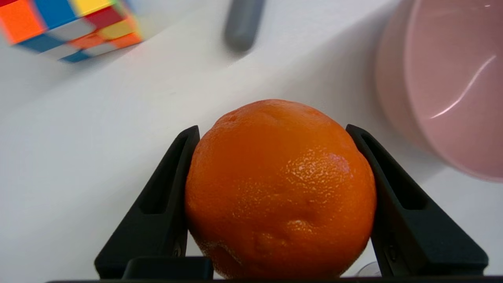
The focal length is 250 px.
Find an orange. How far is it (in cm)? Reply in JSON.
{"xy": [280, 187], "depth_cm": 6.9}
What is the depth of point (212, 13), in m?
0.189
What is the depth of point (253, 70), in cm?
19.7
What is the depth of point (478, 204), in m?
0.235
